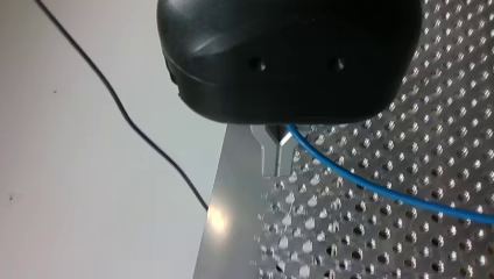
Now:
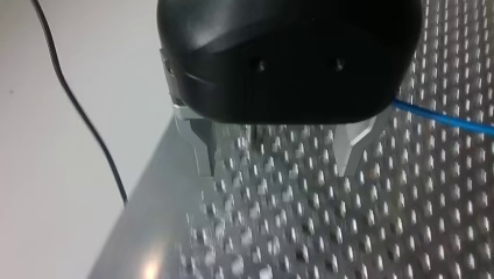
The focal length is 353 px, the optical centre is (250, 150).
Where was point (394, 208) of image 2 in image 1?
[432, 180]
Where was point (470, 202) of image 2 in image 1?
out of view
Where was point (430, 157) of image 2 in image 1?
[461, 127]
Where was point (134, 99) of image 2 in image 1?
[190, 113]
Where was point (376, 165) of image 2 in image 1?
[413, 143]
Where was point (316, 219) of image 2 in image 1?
[365, 200]
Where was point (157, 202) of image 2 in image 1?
[233, 205]
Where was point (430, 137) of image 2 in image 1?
[460, 107]
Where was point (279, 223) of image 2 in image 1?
[334, 208]
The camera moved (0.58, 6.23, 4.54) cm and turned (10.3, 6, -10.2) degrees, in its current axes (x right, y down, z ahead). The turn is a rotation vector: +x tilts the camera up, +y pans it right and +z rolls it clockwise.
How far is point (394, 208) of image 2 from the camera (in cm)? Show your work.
Match in image 1: (432, 180)
Lens distortion: small
Corrected for the turn = (432, 180) rotated by (-10.3, -6, 10.2) degrees = (380, 271)
Shift in y = 271 − 208 = 63 px
Pixels from centre = 271 − 150 = 121 px
Depth = (focal length × move down − pixels from centre × move ahead) ÷ shift = (353 × 6.23 − 121 × 4.54) ÷ 63 = (2199.19 − 549.34) ÷ 63 = 1649.85 ÷ 63 = 26.2 cm
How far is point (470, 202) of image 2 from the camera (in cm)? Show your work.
Match in image 1: out of view, so can't triangulate
Estimated depth ≈ 26.7 cm
